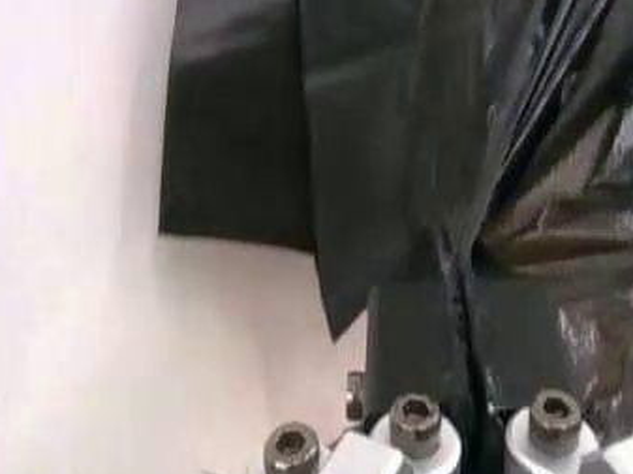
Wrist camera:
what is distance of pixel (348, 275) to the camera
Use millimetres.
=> approximately 345 mm
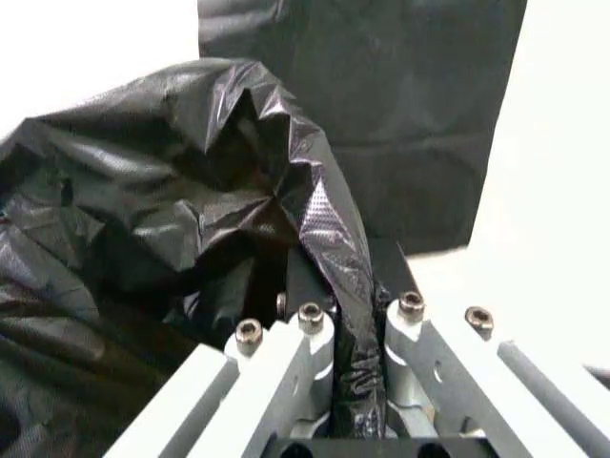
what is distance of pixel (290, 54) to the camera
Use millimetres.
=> approximately 289 mm
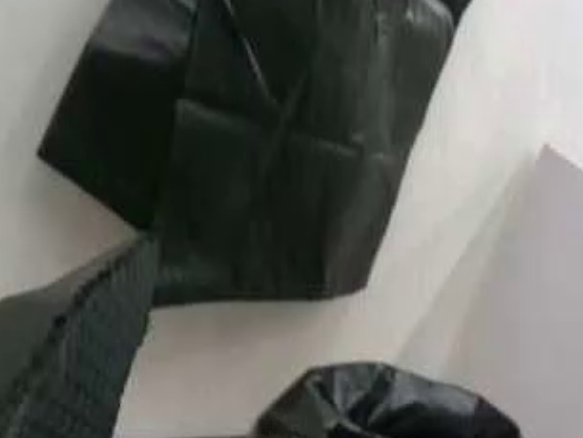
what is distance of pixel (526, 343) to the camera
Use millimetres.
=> approximately 774 mm
